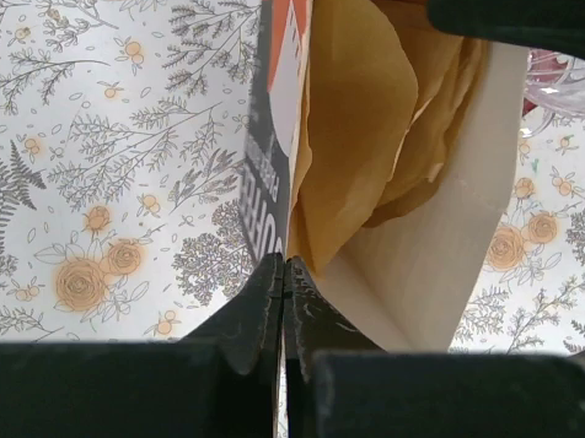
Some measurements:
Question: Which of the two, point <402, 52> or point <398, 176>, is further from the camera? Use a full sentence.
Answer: Given point <402, 52> and point <398, 176>, the farther one from the lens is point <398, 176>.

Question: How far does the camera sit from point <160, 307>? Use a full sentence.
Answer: Relative to the camera, point <160, 307> sits at a depth of 0.401 m.

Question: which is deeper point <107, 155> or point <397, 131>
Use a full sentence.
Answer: Given point <107, 155> and point <397, 131>, the farther one from the lens is point <107, 155>.

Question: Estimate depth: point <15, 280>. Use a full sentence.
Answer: The depth at point <15, 280> is 0.392 m.

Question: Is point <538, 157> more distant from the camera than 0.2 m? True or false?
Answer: True

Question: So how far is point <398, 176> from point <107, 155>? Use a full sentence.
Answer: Measured in 3D, the distance from point <398, 176> to point <107, 155> is 0.304 m.

